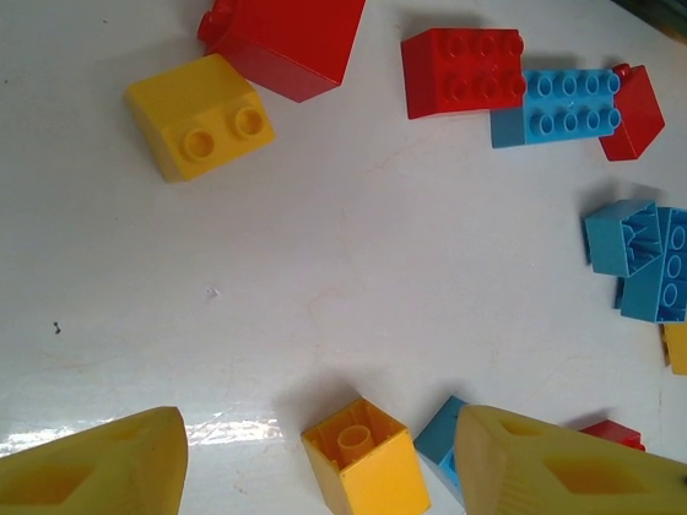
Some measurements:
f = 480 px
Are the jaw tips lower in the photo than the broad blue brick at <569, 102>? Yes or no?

Yes

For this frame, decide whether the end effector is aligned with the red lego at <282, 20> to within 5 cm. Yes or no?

No

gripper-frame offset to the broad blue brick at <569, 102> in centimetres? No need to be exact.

Right 12 cm, then up 4 cm, then forward 16 cm

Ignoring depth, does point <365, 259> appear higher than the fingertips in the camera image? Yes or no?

Yes

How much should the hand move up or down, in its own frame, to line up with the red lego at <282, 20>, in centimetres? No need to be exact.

Up 7 cm

